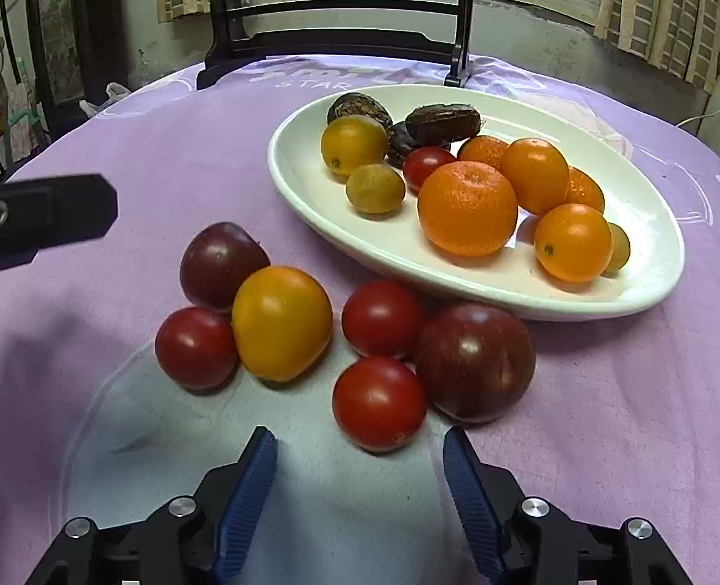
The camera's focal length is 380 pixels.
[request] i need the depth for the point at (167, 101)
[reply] About 399 mm.
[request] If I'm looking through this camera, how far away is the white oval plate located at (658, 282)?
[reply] About 135 mm.
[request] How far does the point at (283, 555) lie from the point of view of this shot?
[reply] About 93 mm.
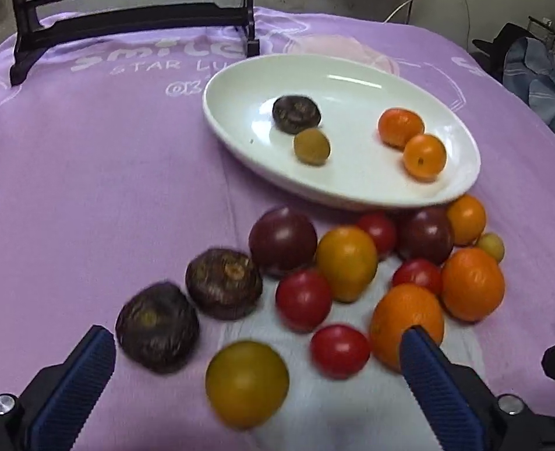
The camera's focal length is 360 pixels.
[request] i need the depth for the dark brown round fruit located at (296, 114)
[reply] About 300 mm.
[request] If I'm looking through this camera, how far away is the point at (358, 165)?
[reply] About 291 mm.
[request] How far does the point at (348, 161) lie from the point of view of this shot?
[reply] About 292 mm.
